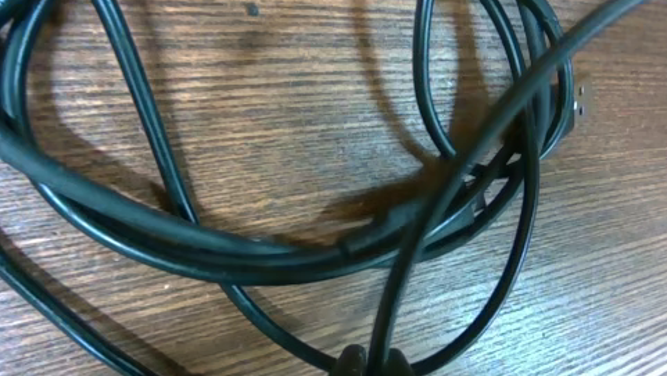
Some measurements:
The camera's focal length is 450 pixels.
Depth of the spot at [359, 298] from the viewer? Answer in a sentence.
Answer:
The camera is 0.111m from the spot at [359, 298].
Is the spot at [261, 154] less than 0.18m from the camera? (Y/N)
Answer:
Y
Need depth of the spot at [194, 107] from the camera. Tell me briefly.
Answer:
Around 0.091m.
Which object has the greater depth, the spot at [652, 142] or the spot at [204, 368]? Tell me briefly.
Answer:
the spot at [652, 142]
What is the depth value of the spot at [246, 54]? Tell me briefly.
Answer:
Somewhere near 0.094m.
